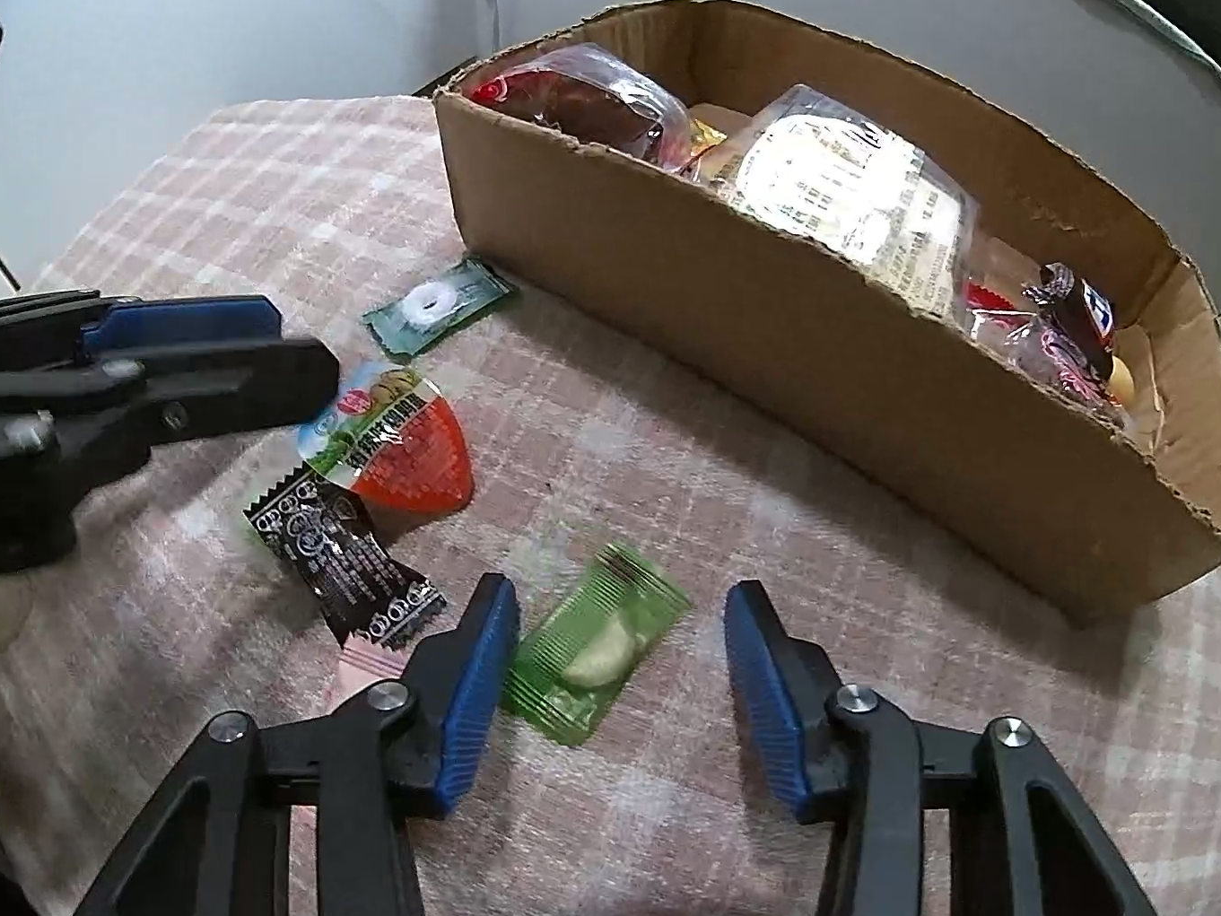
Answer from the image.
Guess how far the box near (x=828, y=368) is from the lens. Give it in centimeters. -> It's 12 centimeters away.
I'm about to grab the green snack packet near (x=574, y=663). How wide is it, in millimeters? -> Best guess: 23 millimeters.
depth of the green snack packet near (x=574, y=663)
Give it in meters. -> Its depth is about 0.12 meters.
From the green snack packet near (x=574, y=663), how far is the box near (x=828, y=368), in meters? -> Best guess: 0.09 meters.
